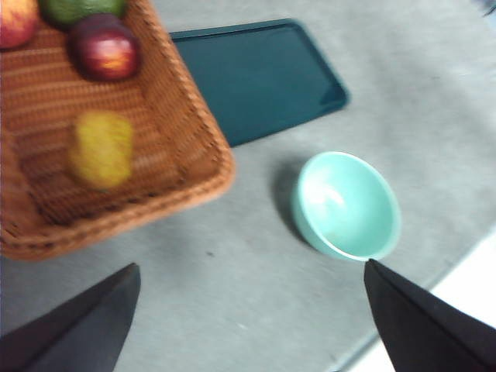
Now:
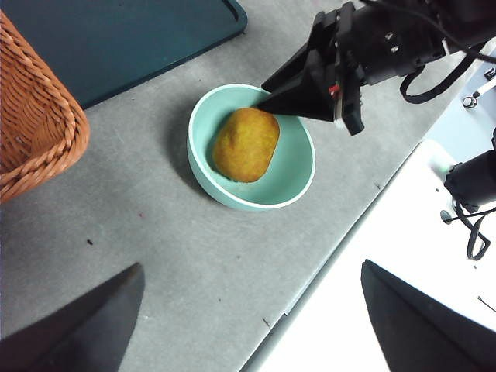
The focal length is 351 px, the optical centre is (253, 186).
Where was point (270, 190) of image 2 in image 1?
[356, 242]
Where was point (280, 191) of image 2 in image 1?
[363, 247]
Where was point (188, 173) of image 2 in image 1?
[287, 215]
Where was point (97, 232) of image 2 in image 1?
[216, 247]
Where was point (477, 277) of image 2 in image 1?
out of view
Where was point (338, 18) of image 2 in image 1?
moved
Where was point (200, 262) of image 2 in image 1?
[287, 291]
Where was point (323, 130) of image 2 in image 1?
[403, 202]
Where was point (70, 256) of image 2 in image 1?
[195, 262]
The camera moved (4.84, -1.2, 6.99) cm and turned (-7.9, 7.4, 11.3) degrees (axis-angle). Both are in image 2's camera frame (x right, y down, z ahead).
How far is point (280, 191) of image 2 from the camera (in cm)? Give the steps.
In image 1: (363, 247)
Lens distortion: small
With the camera's turn undone = (363, 247) rotated by (7.9, -7.4, -11.3) degrees = (319, 180)
Disparity in x = 319 - 280 = 39 px
Pixels from centre = 319 - 253 = 66 px
Depth = (focal length * move right - pixels from centre * move ahead) / disparity = (351 * 4.84 - 66 * 6.99) / 39 = (1698.84 - 461.34) / 39 = 1237.5 / 39 = 31.7 cm
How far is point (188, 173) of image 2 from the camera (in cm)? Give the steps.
In image 1: (287, 215)
Lens distortion: small
With the camera's turn undone = (287, 215) rotated by (7.9, -7.4, -11.3) degrees = (242, 164)
Disparity in x = 242 - 188 = 54 px
Pixels from centre = 242 - 253 = -11 px
Depth = (focal length * move right - pixels from centre * move ahead) / disparity = (351 * 4.84 - (-11) * 6.99) / 54 = (1698.84 - (-76.89)) / 54 = 1775.73 / 54 = 32.9 cm
